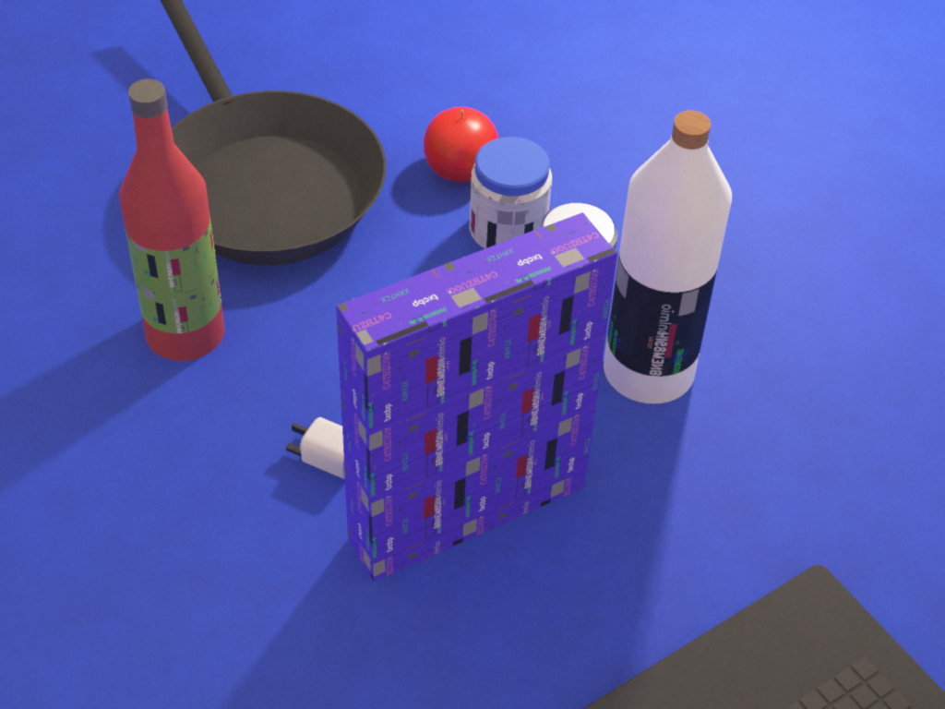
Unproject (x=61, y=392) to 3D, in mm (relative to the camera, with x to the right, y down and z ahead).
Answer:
(-385, 36, 1511)

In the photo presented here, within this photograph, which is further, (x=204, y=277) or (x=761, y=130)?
(x=761, y=130)

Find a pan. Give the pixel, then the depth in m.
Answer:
(275, 163), 1.716 m

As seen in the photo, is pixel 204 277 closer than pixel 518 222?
Yes

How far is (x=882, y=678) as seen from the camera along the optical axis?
132.6 cm

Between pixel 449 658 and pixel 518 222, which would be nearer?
pixel 449 658

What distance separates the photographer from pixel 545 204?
1.610m

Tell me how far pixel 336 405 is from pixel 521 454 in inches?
8.97

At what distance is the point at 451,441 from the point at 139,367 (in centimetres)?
38.8

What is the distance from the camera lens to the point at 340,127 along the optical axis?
5.646 feet

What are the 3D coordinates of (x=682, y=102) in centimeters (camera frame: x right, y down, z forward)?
(23.5, -28.2, 180.7)

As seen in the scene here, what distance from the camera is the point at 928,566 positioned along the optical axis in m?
1.414

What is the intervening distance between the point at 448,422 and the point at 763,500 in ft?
1.128

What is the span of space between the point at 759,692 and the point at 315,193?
2.307 feet

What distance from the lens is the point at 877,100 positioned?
1.819m

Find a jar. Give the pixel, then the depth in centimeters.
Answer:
[508,190], 157.2 centimeters

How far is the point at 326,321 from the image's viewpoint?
1578mm

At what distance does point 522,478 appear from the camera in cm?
139.1

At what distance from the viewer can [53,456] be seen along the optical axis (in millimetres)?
1463
